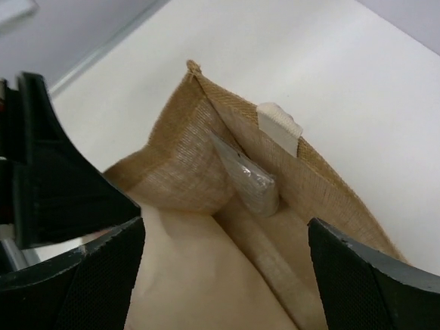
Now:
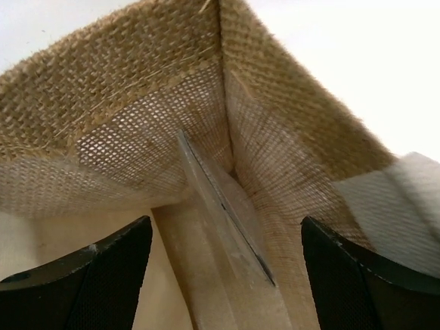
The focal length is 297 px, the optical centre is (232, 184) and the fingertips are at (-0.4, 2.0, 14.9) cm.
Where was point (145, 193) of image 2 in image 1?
[205, 184]
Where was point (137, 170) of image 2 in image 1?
[197, 165]
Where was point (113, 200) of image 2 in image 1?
[189, 191]
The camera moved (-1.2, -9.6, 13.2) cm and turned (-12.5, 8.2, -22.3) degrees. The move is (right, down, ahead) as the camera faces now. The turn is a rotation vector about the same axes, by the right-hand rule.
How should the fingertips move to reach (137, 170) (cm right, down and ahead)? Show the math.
Same point in image 1: (197, 165)
Lens distortion: small
With the camera's turn undone = (197, 165) rotated by (12.5, -8.2, 22.3) degrees = (175, 77)
Parallax in y = 77 - 170 = -93 px
Pixels from centre = 77 - 184 = -107 px
Depth = (focal length * move down - pixels from centre * move ahead) / parallax = (297 * (-9.6) - (-107) * 13.2) / (-93) = (-2851.2 - (-1412.4)) / (-93) = -1438.8 / (-93) = 15.5 cm
Right of the camera = (x - centre x) * depth / focal length = (137 - 232) * 15.5 / 297 = -5.0 cm
Down from the camera = (y - centre y) * depth / focal length = (170 - 184) * 15.5 / 297 = -0.7 cm
Offset = (right, down, depth) - fingertips = (-5.0, -0.7, 15.5) - (-0.4, 2.0, 14.9) = (-4.6, -2.7, 0.6) cm
Between the fingers? no
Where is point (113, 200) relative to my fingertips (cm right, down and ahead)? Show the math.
Same point in image 1: (189, 191)
Lens distortion: small
With the camera's turn undone = (189, 191) rotated by (12.5, -8.2, 22.3) degrees = (157, 100)
Parallax in y = 100 - 200 = -100 px
Pixels from centre = 100 - 184 = -84 px
Depth = (focal length * move down - pixels from centre * move ahead) / parallax = (297 * (-9.6) - (-84) * 13.2) / (-100) = (-2851.2 - (-1108.8)) / (-100) = -1742.4 / (-100) = 17.4 cm
Right of the camera = (x - centre x) * depth / focal length = (113 - 232) * 17.4 / 297 = -7.0 cm
Down from the camera = (y - centre y) * depth / focal length = (200 - 184) * 17.4 / 297 = 0.9 cm
Offset = (right, down, depth) - fingertips = (-7.0, 0.9, 17.4) - (-0.4, 2.0, 14.9) = (-6.6, -1.1, 2.5) cm
Between the fingers? no
